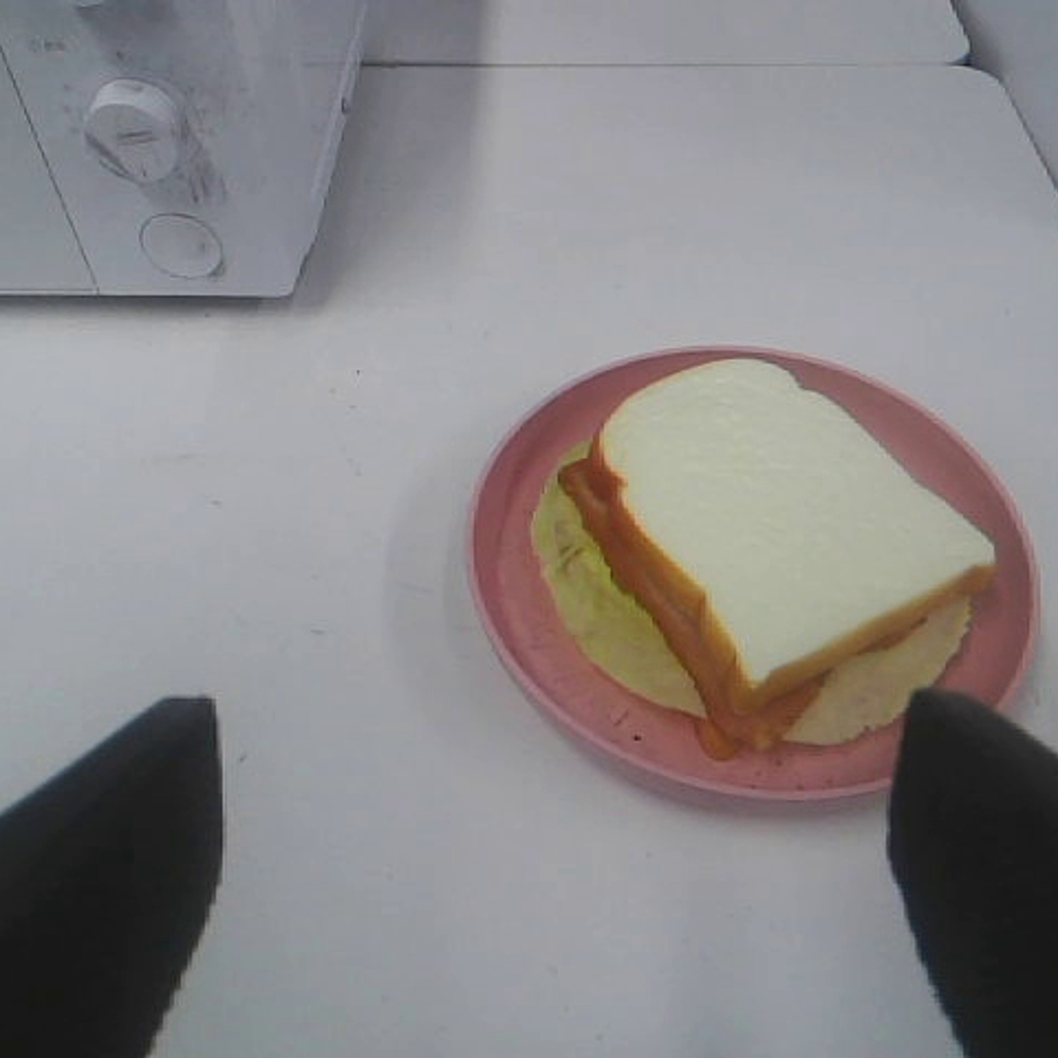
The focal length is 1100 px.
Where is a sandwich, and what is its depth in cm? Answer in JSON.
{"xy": [794, 571], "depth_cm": 37.1}
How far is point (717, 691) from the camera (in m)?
0.363
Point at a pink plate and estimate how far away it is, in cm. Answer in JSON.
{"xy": [649, 737], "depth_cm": 38.1}
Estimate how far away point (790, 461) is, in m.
0.403
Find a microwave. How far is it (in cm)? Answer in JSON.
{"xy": [51, 144], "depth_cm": 46.1}
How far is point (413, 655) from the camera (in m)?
0.412
